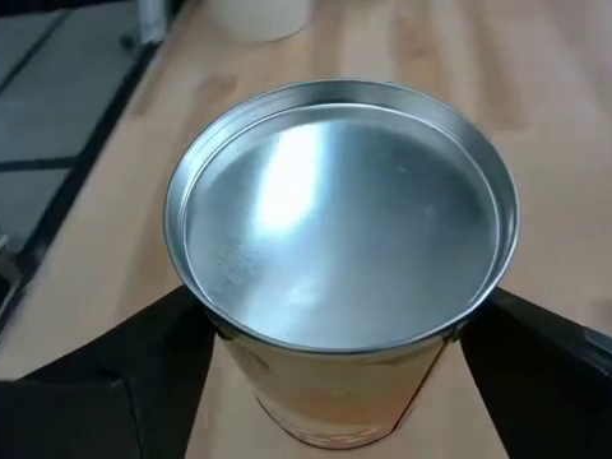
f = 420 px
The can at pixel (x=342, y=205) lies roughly 2.5 cm from the fingertips.
